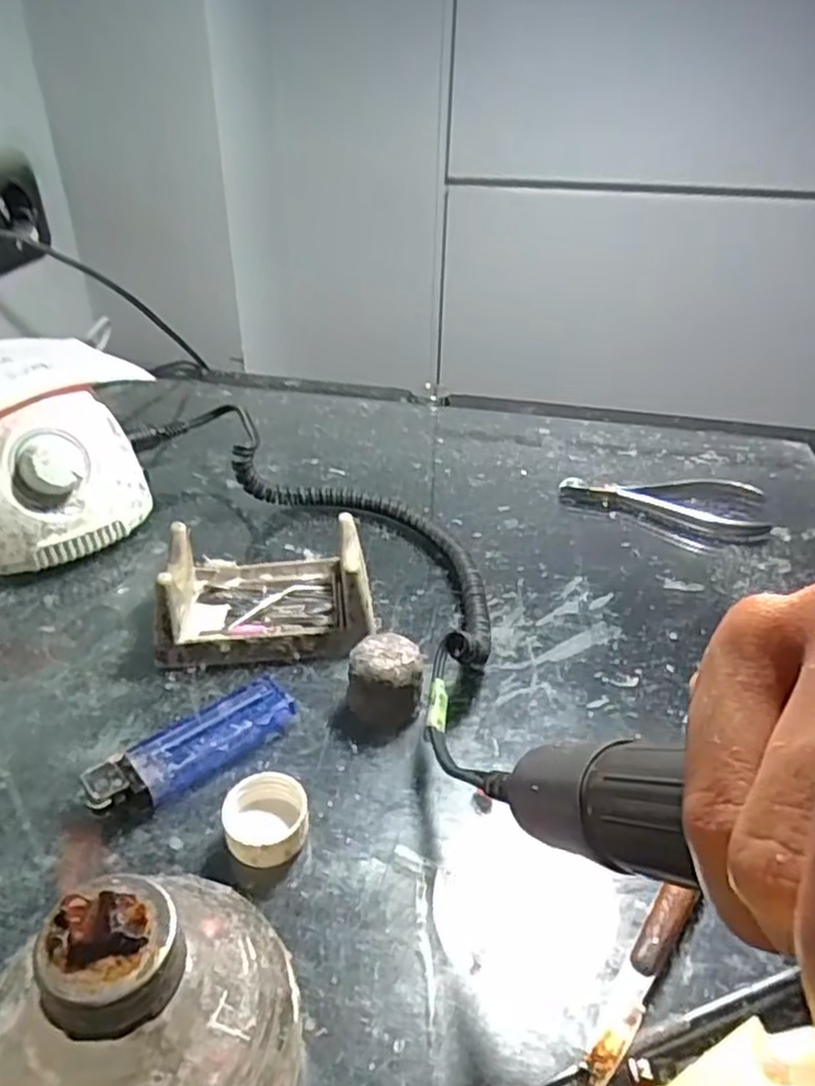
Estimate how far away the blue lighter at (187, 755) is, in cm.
28.2
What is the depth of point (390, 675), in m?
0.289
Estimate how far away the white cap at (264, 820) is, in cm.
25.6
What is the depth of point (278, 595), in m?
0.324
